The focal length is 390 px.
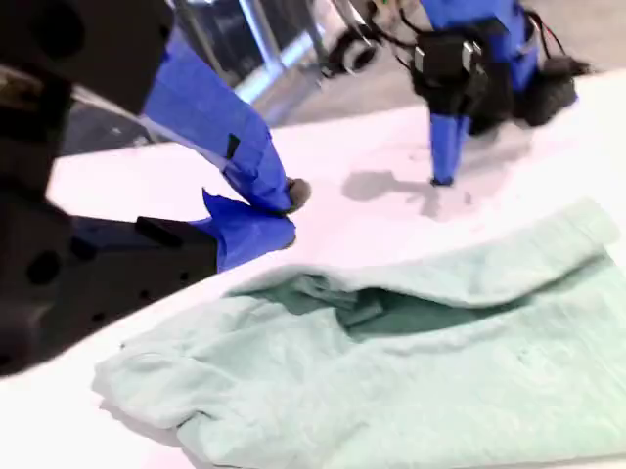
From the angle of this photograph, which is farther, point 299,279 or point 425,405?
point 299,279

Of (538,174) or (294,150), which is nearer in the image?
(538,174)

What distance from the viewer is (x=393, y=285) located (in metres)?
0.187

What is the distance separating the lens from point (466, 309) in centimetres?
18.5

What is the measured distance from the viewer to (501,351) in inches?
6.46

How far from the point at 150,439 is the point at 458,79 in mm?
255

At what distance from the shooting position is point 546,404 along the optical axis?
0.143m

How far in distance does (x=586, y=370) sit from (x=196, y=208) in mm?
340

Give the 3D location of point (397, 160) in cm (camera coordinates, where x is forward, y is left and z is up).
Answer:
(31.5, -6.7, 6.5)

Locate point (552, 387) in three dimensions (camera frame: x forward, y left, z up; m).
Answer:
(0.147, -0.091, -0.057)

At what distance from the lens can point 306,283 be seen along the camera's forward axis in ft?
0.721

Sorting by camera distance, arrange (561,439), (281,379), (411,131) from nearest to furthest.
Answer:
(561,439) → (281,379) → (411,131)

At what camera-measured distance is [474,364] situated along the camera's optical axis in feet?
0.537

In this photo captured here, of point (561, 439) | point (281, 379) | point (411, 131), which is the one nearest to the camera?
point (561, 439)

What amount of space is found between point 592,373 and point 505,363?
0.030 metres

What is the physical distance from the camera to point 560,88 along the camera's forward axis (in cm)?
27.1

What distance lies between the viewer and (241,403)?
18.0 cm

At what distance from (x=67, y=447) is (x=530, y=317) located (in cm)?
24.6

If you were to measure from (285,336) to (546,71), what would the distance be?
260mm

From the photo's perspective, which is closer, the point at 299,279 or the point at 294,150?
the point at 299,279

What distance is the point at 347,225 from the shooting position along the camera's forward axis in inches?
10.92

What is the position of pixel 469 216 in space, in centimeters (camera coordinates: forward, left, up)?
(24.0, -9.6, 1.5)

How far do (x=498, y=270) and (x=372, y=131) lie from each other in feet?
0.732
